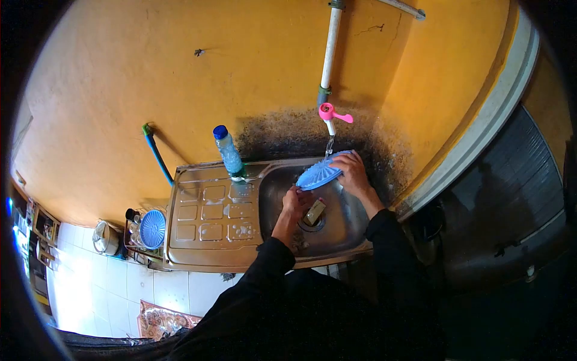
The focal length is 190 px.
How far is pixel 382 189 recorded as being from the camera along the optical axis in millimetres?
583

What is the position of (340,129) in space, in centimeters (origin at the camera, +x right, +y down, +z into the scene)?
(15.6, -18.0, 59.9)

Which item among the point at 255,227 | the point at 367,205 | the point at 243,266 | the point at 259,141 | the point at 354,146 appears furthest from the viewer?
the point at 354,146

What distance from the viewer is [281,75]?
0.408m

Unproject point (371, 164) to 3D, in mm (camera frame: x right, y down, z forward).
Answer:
(284, -67, 651)

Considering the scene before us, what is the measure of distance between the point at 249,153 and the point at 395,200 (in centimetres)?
51.5

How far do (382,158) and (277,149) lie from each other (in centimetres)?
36.6

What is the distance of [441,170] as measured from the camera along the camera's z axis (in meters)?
0.342

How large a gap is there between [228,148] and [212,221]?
24.2cm

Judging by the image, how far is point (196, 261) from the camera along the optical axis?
48.1 centimetres

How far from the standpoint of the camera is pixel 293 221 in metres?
0.480

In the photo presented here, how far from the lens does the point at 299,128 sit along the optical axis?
0.576 meters

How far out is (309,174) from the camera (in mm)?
563

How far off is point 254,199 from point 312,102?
35.3 cm

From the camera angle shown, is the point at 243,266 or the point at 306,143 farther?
the point at 306,143

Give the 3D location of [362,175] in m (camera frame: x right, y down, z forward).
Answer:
(0.172, -0.017, 0.456)

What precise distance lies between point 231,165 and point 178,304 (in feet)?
4.503

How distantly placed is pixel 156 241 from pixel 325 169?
2.749ft

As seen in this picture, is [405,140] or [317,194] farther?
[317,194]

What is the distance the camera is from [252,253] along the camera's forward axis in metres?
0.505

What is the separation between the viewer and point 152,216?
73.1 centimetres

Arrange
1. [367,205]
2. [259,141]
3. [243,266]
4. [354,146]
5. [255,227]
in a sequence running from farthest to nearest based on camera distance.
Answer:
[354,146], [259,141], [255,227], [243,266], [367,205]

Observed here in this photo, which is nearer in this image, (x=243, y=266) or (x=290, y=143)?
(x=243, y=266)
